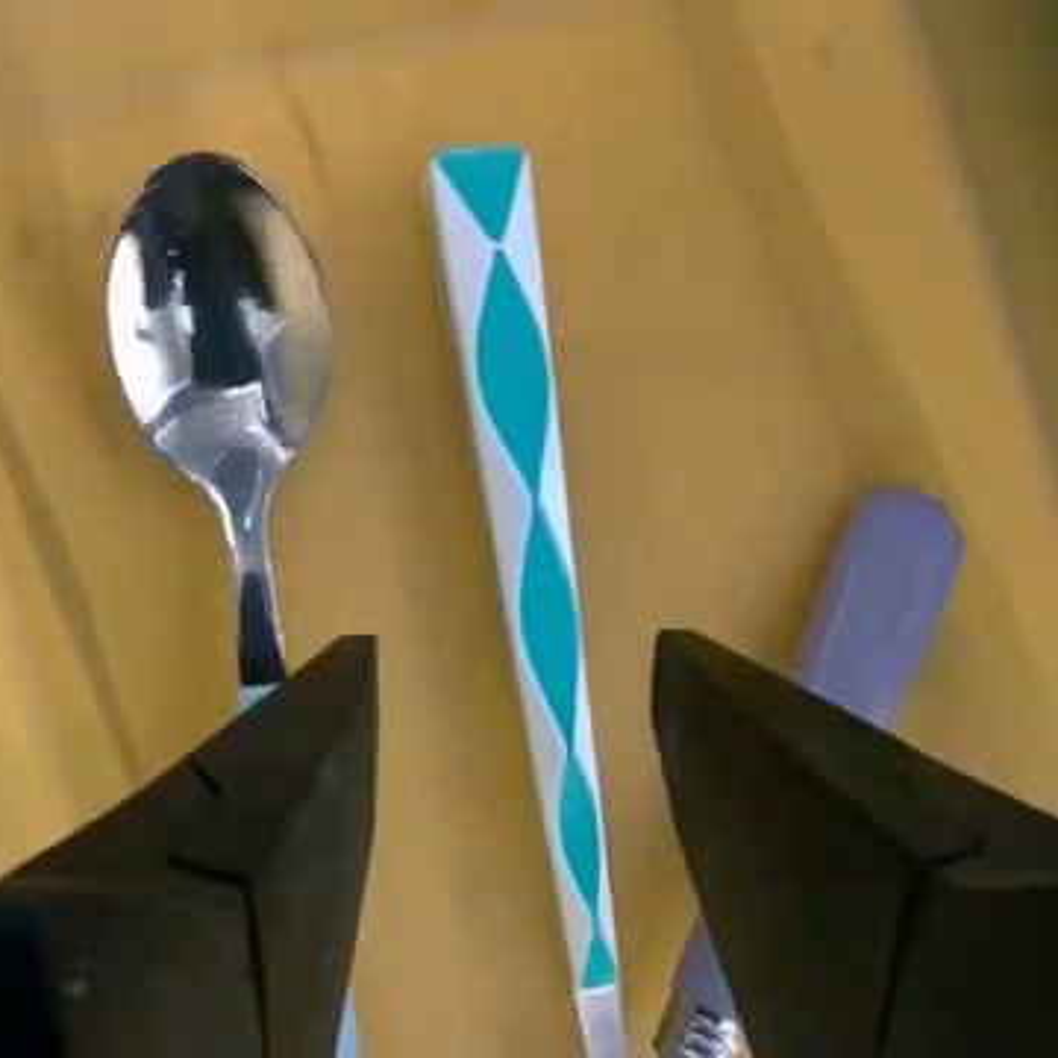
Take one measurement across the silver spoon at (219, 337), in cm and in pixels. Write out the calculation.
Physical size ≈ 7.0 cm
Edges: (183, 153), (284, 657)
Size in pixels = sqrt((284 - 183)^2 + (657 - 153)^2) = 514 px
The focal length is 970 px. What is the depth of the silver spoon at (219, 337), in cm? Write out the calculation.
Depth = focal length * physical size / size in pixels = 970 * 7.0 / 514 = 13.2 cm
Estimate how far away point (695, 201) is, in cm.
15.5
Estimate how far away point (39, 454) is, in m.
0.133
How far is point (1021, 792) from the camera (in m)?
0.164
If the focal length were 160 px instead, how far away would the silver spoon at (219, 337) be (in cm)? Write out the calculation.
Depth = focal length * physical size / size in pixels = 160 * 7.0 / 514 = 2.2 cm
